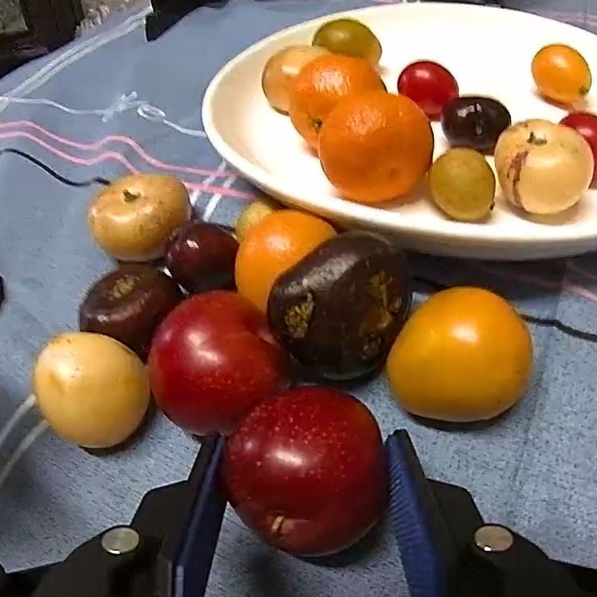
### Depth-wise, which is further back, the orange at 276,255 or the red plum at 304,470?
It's the orange.

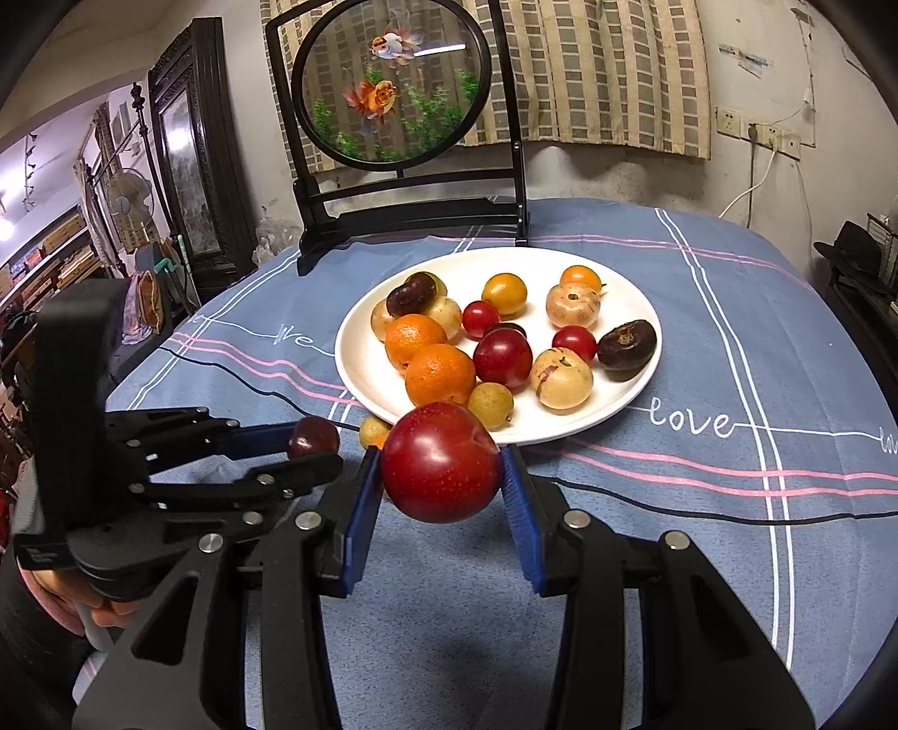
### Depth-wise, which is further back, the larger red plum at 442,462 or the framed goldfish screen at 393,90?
It's the framed goldfish screen.

